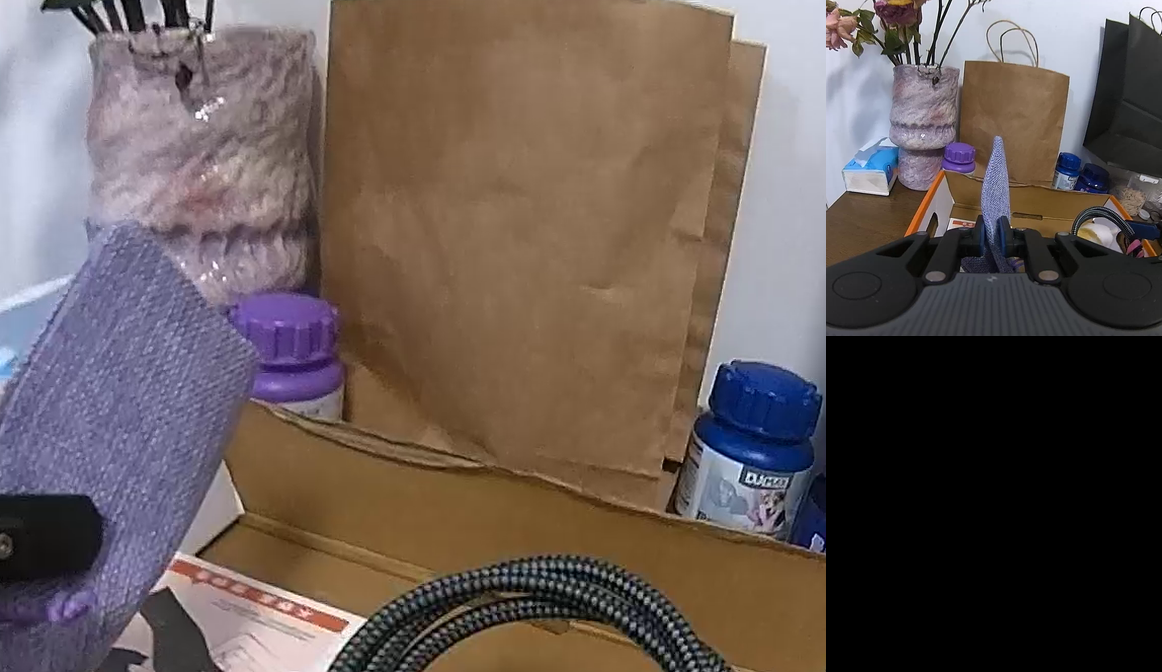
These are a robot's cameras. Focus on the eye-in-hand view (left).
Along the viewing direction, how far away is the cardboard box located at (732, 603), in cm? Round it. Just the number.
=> 26
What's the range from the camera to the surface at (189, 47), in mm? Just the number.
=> 331
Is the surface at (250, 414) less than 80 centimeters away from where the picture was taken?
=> Yep.
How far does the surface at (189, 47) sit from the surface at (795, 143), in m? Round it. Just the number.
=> 0.29
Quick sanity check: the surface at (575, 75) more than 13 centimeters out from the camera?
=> Yep.
